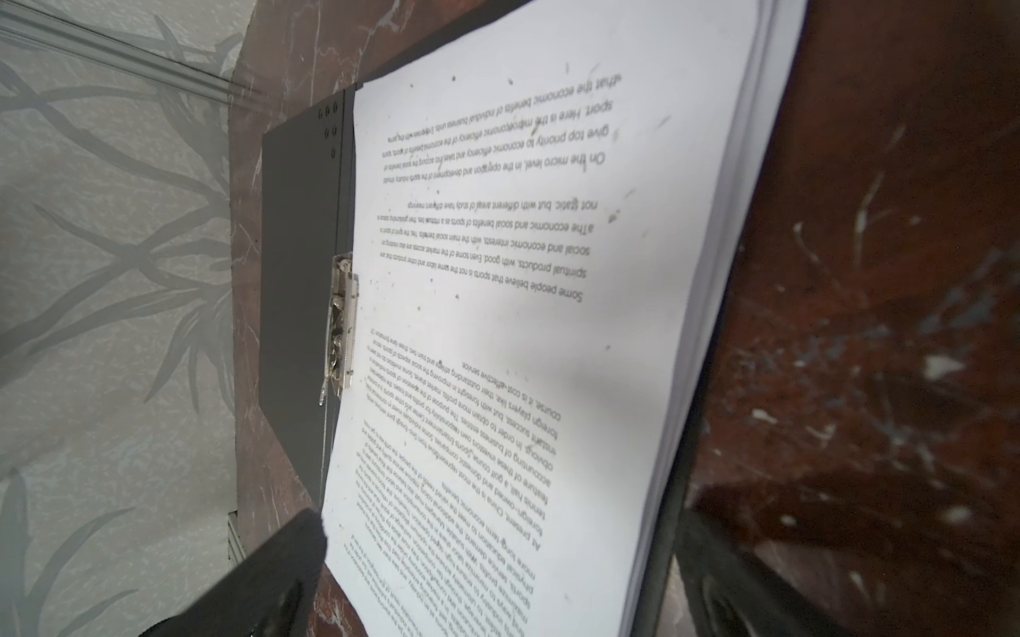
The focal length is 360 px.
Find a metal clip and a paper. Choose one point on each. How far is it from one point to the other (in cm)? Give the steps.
Metal clip: pixel (341, 312), depth ≈ 25.0 cm
Paper: pixel (526, 261), depth ≈ 12.8 cm
Gap in the image plane ≈ 11.9 cm
Depth gap = 25.0 - 12.8 = 12.2 cm
Straight-line distance = √(gap in the image plane² + depth gap²) = √(11.9² + 12.2²) = 17.0 cm
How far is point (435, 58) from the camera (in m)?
0.171
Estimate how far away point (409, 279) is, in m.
0.187
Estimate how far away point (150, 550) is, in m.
0.597
